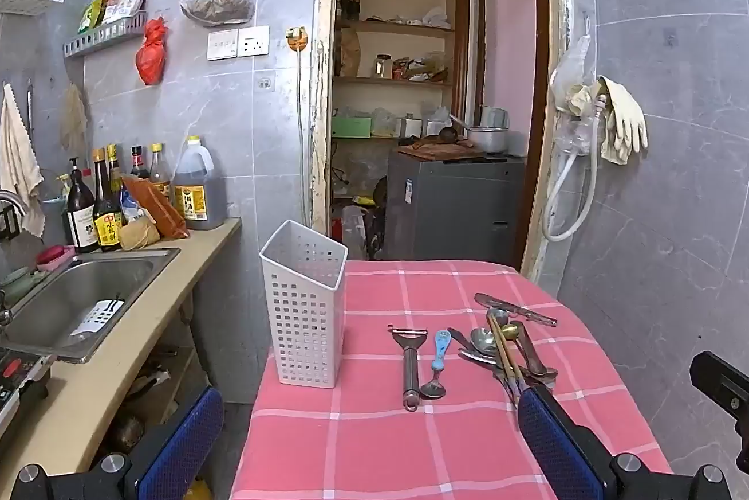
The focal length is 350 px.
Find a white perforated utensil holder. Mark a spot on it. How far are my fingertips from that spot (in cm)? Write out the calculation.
Where the fingertips would meet: pixel (370, 378), depth ≈ 13.1 cm
White perforated utensil holder: pixel (303, 301), depth ≈ 34.7 cm
Ahead = object depth - fingertip depth = 34.7 - 13.1 = 21.6 cm
Right of the fingertips ≈ -6.7 cm
Down from the fingertips ≈ -2.0 cm
Distance = √(ahead² + right² + down²) = √(21.6² + (-6.7)² + (-2.0)²) = 22.7 cm
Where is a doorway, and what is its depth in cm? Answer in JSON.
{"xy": [423, 113], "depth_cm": 207.6}
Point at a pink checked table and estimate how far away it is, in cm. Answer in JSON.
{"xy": [378, 490], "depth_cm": 27.0}
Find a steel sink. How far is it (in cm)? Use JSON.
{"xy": [74, 299], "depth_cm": 65.3}
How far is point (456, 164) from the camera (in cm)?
128.3
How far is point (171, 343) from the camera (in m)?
0.96
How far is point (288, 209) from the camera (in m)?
0.94
